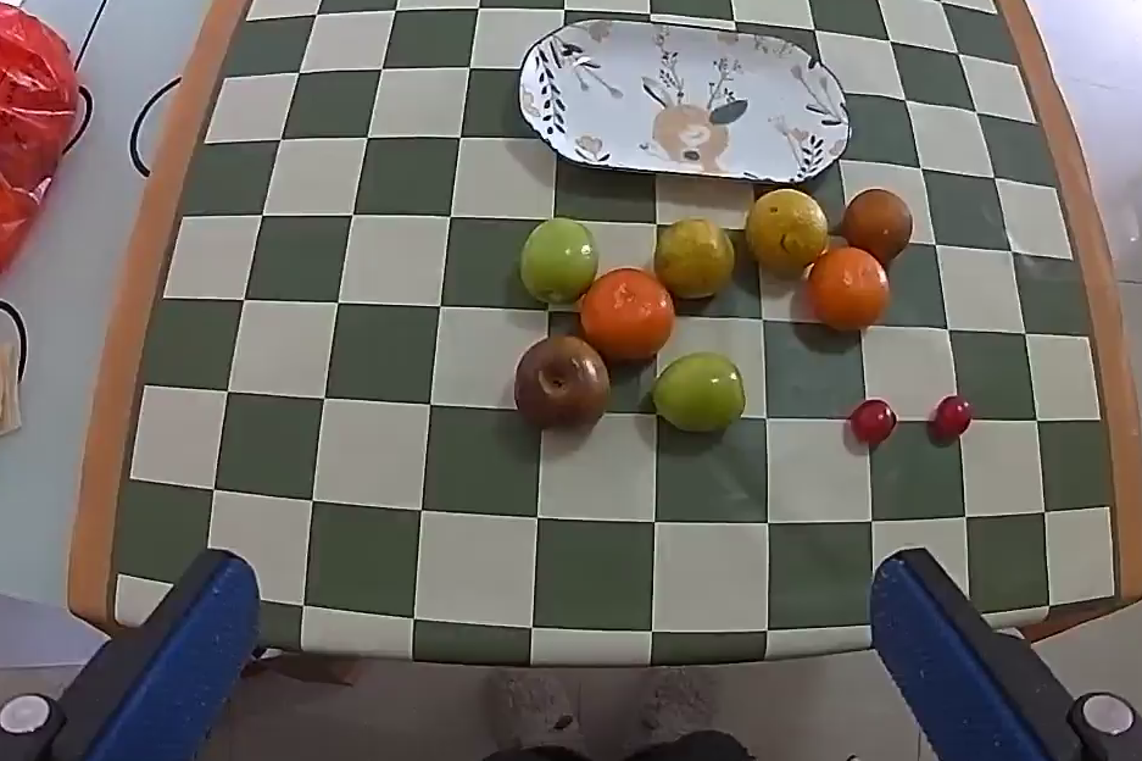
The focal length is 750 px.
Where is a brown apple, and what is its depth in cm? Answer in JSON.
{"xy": [560, 381], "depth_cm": 46.6}
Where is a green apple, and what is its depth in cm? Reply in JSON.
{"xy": [556, 261], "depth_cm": 50.0}
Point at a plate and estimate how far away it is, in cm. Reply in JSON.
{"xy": [681, 100], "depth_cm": 59.5}
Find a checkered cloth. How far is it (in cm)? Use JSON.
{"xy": [430, 555], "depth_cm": 48.1}
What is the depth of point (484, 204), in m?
0.569
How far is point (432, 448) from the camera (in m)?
0.506
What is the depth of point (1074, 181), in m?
0.583
